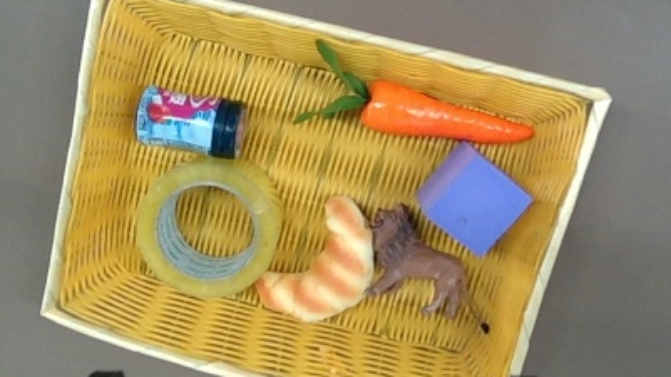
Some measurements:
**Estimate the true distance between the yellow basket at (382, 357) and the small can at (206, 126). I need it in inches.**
9.7 in

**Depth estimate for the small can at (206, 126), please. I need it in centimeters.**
50.1 cm

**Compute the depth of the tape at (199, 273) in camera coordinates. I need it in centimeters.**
52.4 cm

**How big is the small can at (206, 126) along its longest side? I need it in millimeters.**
82 mm

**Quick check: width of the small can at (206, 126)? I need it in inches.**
1.6 in

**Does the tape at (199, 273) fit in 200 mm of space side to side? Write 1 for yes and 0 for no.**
1

